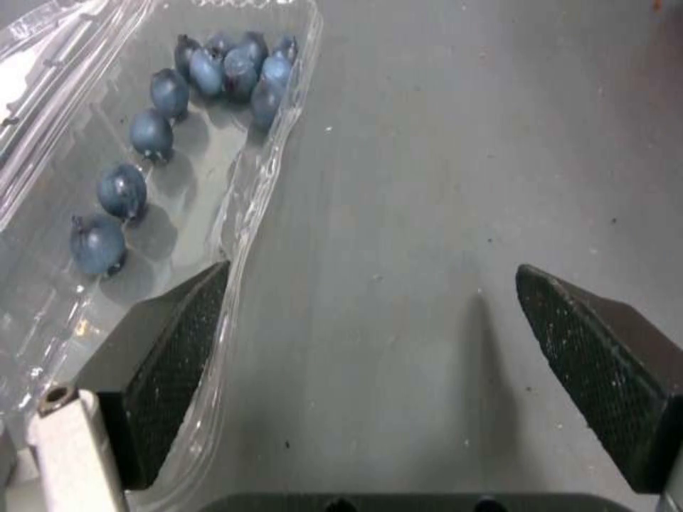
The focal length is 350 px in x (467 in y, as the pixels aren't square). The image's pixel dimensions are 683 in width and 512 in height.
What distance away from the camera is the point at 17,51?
0.228 m

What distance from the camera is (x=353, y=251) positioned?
5.88 inches

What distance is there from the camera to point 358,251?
14.9 cm

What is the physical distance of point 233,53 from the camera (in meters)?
0.183

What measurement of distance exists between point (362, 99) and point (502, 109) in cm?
7.7

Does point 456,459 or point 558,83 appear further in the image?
point 558,83

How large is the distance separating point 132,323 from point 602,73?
25.4 cm

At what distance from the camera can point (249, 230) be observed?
0.156 m

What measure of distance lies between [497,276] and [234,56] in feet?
0.505

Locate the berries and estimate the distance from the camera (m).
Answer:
(169,94), 0.179 m

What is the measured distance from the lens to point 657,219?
0.151 meters

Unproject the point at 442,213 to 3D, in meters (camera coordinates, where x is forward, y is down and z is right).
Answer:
(0.157, -0.016, 0.045)

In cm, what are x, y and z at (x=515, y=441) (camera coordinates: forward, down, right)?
(11.3, 4.4, 5.6)

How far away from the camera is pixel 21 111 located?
0.659ft

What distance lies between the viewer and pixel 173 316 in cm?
8.7

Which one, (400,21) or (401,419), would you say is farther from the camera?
(400,21)

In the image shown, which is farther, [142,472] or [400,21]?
[400,21]

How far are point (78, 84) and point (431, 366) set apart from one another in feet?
0.798
